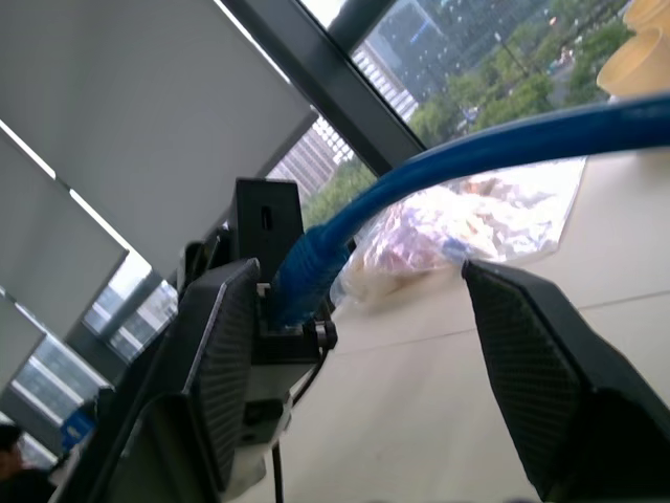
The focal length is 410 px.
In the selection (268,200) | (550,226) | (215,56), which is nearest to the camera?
(268,200)

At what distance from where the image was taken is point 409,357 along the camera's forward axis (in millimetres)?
409

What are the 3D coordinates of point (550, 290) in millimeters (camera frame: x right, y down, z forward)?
(40, 7, 75)

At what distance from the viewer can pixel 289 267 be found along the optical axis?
9.3cm

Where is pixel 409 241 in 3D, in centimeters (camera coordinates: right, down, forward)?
(10.2, -1.3, 52.5)

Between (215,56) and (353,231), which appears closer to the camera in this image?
(353,231)

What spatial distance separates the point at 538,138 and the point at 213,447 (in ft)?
0.219

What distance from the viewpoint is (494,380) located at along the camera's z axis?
0.090 m

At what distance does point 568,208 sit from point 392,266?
0.687ft

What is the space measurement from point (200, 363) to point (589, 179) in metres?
0.445

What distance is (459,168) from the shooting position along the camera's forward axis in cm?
6.4

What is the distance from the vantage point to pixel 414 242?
0.518m

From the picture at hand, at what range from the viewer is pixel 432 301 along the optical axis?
1.476ft

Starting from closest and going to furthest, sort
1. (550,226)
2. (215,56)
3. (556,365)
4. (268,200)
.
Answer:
(556,365), (268,200), (550,226), (215,56)

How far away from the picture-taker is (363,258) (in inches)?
23.09

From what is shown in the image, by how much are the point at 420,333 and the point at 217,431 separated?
0.382 metres

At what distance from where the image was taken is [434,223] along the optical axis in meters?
0.508

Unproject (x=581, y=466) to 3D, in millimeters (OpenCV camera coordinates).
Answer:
(39, 34, 64)

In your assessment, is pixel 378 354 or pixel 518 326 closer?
pixel 518 326

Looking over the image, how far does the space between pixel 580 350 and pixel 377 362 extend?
1.330ft

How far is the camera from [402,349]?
431 mm

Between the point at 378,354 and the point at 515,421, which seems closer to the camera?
the point at 515,421

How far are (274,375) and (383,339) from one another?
0.372 m
